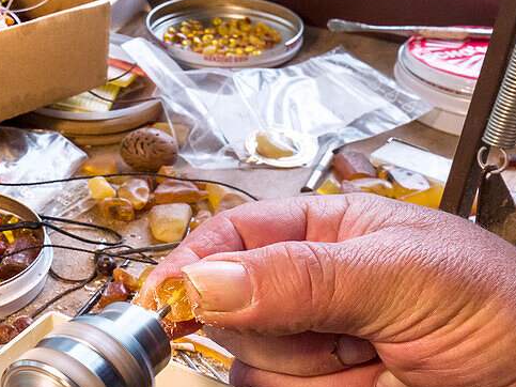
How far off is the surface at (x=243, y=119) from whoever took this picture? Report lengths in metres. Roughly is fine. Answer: 0.71 metres.
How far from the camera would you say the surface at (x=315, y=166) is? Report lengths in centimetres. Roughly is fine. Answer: 67 centimetres.
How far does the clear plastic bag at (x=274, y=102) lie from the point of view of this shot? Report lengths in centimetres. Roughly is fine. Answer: 73 centimetres.
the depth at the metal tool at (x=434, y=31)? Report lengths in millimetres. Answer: 781 millimetres.
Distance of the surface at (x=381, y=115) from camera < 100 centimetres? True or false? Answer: True.
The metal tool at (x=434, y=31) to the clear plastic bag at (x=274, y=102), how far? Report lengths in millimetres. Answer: 139 millimetres.
